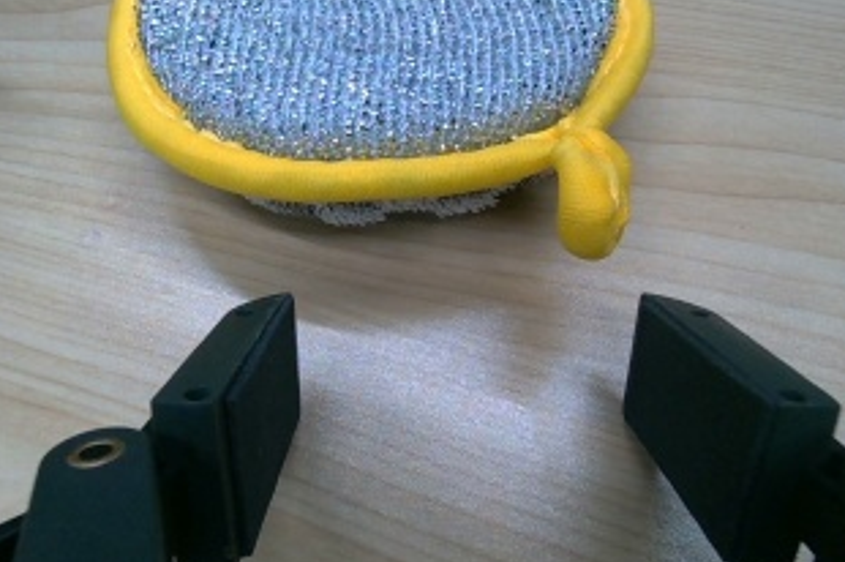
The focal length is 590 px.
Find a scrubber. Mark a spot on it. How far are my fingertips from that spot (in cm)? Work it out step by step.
Where the fingertips would meet: pixel (462, 350), depth ~ 11.2 cm
Scrubber: pixel (382, 58), depth ~ 11.0 cm
Ahead = object depth - fingertip depth = 11.0 - 11.2 = -0.2 cm
Right of the fingertips ~ -1.5 cm
Down from the fingertips ~ -5.4 cm
Distance = sqrt(ahead**2 + right**2 + down**2) = sqrt((-0.2)**2 + (-1.5)**2 + (-5.4)**2) = 5.6 cm
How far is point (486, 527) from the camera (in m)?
0.099
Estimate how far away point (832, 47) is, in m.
0.157
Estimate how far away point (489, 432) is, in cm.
10.7
